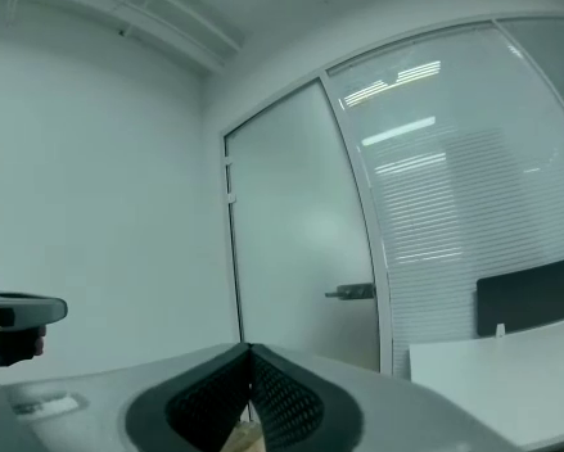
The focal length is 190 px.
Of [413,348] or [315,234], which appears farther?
[315,234]

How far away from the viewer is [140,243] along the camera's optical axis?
3.271 ft

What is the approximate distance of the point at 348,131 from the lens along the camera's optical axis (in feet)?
3.229

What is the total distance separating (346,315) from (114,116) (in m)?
1.939

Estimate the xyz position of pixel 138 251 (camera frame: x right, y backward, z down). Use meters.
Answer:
(-0.868, -0.971, 0.141)

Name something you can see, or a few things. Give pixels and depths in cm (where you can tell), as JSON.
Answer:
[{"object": "small metal lever handle", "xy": [350, 293], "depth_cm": 87.5}, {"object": "frosted glass door", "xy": [302, 238]}]

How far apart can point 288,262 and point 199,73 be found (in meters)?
2.435

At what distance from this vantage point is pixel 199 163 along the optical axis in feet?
5.220

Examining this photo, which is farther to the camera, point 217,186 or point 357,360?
point 217,186

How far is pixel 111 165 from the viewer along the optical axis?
36.69 inches

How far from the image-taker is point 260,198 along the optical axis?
1256mm

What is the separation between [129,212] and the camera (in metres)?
0.980

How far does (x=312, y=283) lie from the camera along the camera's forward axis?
0.988 metres

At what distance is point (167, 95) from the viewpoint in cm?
143.9

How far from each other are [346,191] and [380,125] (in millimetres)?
392

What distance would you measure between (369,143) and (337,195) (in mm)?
315

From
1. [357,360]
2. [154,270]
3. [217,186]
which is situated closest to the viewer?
[357,360]

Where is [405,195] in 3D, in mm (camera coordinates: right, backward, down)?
(553, -811, -140)
